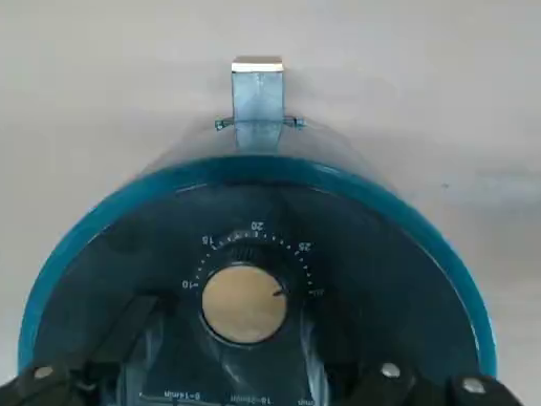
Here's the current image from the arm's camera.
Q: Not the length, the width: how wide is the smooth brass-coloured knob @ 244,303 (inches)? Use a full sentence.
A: From the image, the width of the smooth brass-coloured knob @ 244,303 is estimated at 1.2 in.
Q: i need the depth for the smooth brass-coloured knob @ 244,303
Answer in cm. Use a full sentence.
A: The smooth brass-coloured knob @ 244,303 is at a depth of 14.4 cm.
